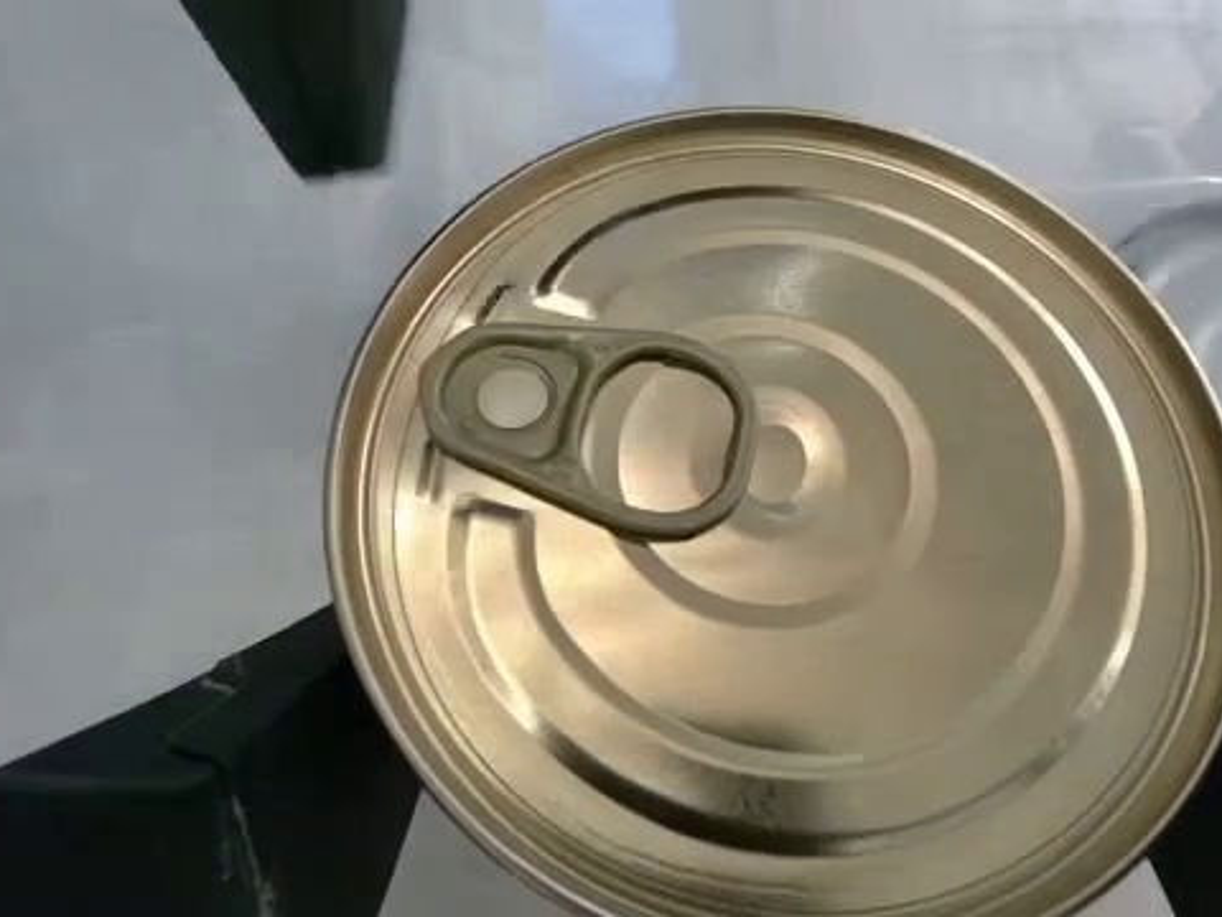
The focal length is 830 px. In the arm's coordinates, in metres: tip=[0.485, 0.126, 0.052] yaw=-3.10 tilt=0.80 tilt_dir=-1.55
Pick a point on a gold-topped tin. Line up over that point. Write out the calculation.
Gold-topped tin: pixel (790, 513)
Going straight down, the gripper lands at: (773, 597)
Offset right in the image ≈ -0.001 m
Offset up in the image ≈ 0.002 m
Image right, in the arm's axes = (cos(yaw), sin(yaw)) = (cos(-3.10), sin(-3.10)) = (-0.999, -0.042)
Image up, in the arm's axes = (-sin(yaw), cos(yaw)) = (0.042, -0.999)
Move = offset right · image right + offset up · image up = -0.001 · (-0.999, -0.042) + 0.002 · (0.042, -0.999) = (0.001, -0.002) m
Goal = tip + move = (0.485, 0.126) + (0.001, -0.002) = (0.486, 0.124) m
Length of the move = √(0.001² + (-0.002)²) = 0.002 m
Lined up before the move (within 0.02 m)? 0.002 < 0.02, so yes
